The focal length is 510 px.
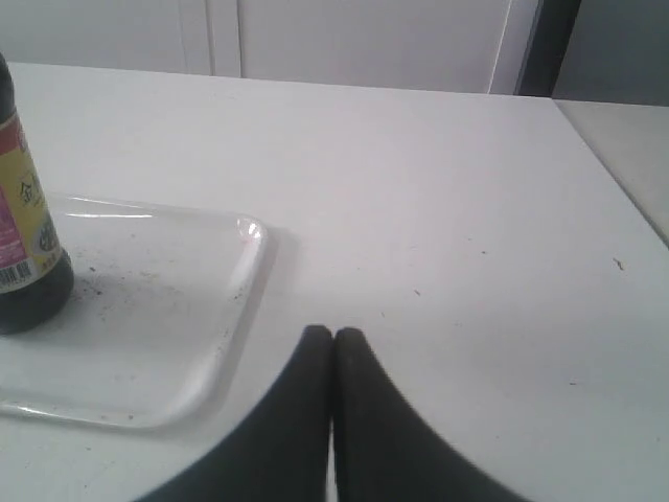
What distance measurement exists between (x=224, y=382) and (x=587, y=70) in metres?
1.00

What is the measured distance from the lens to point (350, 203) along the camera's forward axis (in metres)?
0.47

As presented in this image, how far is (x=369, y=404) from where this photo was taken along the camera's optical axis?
83 mm

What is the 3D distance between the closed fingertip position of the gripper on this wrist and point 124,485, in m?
0.19

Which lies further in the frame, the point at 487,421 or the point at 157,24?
the point at 157,24

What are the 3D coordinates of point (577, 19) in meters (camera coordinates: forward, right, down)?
(0.981, 0.461, -0.394)

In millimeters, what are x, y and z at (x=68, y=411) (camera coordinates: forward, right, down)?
(281, -143, 99)

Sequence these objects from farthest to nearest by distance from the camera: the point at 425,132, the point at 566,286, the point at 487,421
the point at 425,132 > the point at 566,286 > the point at 487,421

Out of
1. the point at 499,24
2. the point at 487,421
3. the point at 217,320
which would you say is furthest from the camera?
the point at 499,24

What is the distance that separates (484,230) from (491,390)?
169 mm

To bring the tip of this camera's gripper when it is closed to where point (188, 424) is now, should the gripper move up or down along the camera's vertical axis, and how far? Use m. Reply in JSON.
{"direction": "down", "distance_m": 0.073}

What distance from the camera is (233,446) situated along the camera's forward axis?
7.0 cm

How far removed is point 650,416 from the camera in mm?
297

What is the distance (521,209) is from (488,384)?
0.21m

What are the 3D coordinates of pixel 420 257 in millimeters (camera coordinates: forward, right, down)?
(408, 70, 23)

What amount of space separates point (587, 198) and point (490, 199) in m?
0.10

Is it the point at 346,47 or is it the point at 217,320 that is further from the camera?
the point at 346,47

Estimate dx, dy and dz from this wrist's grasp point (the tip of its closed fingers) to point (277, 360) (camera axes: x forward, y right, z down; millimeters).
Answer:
(197, -33, 49)

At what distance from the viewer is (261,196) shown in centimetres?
47.0

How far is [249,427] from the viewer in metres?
0.08

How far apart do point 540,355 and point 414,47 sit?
0.88 m

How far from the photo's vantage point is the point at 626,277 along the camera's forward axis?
1.310 feet

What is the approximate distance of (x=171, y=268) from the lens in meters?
0.38

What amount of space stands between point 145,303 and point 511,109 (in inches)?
20.43

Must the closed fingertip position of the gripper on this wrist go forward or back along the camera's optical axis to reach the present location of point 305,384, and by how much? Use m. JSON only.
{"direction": "back", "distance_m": 0.031}

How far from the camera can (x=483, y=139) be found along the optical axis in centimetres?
59.0

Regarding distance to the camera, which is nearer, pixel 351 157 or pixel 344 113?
pixel 351 157
